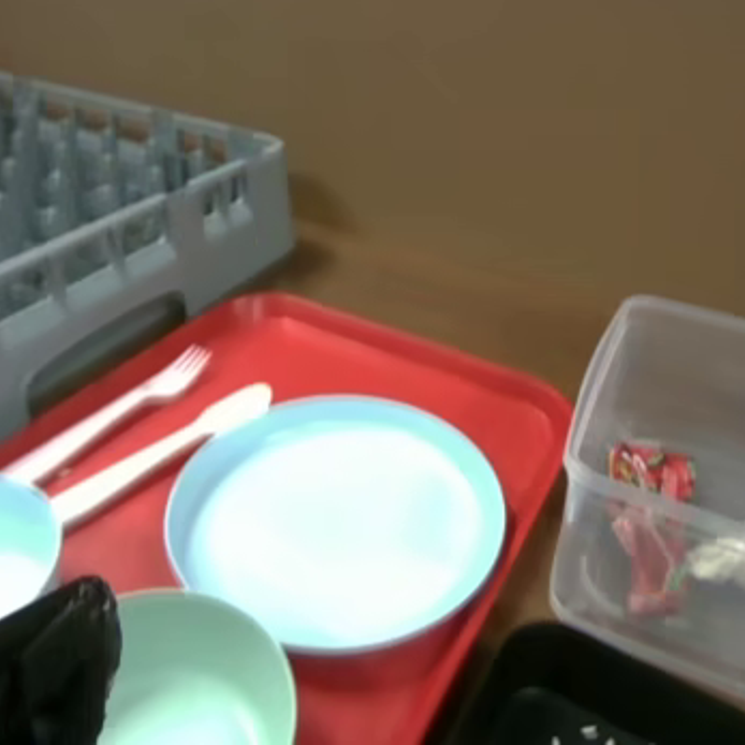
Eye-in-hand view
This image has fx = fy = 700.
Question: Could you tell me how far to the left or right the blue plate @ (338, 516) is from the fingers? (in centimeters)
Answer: Left by 6.7 cm

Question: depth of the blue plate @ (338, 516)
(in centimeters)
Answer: 39.9 cm

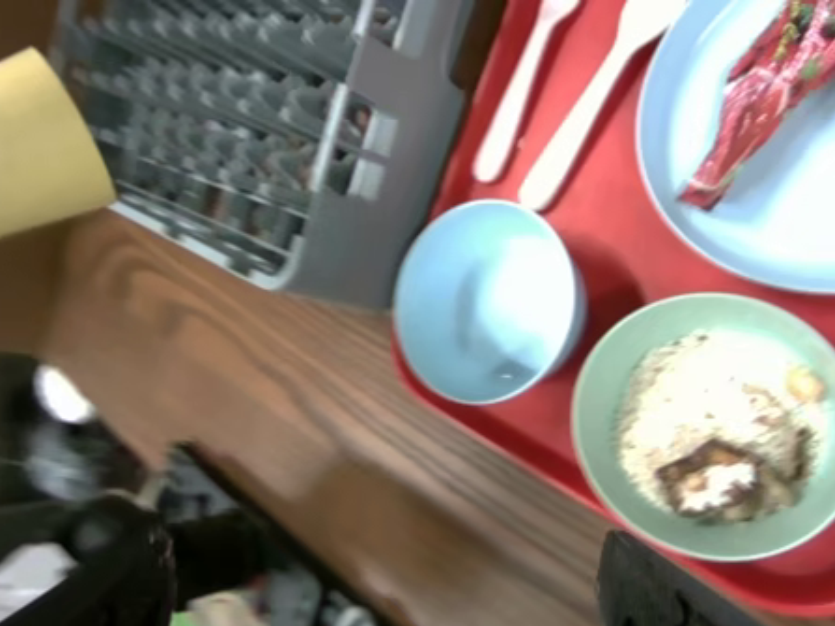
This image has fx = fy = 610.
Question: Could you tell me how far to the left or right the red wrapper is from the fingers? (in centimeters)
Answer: Right by 19.3 cm

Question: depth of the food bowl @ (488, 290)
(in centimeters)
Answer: 39.6 cm

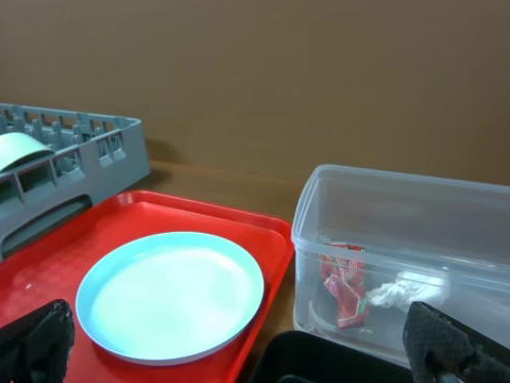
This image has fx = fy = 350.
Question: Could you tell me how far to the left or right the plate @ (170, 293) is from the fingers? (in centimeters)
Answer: Left by 7.3 cm

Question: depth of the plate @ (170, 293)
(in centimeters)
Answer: 36.1 cm

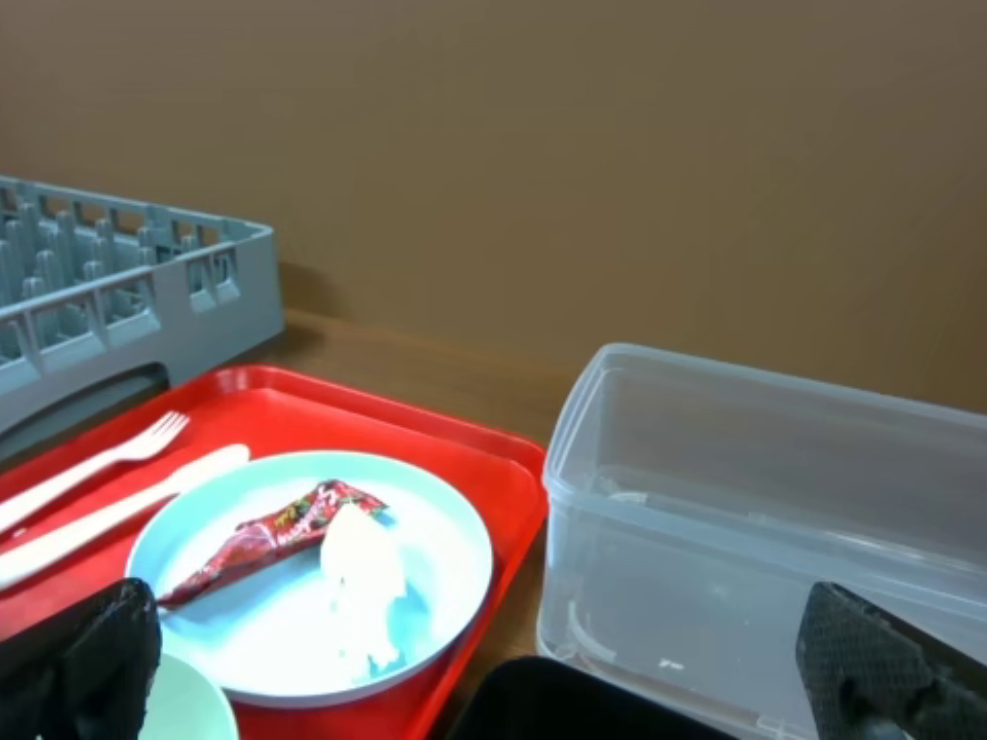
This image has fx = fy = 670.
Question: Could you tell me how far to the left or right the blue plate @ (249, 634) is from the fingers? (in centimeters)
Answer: Left by 11.0 cm

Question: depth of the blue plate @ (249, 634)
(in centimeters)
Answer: 31.6 cm

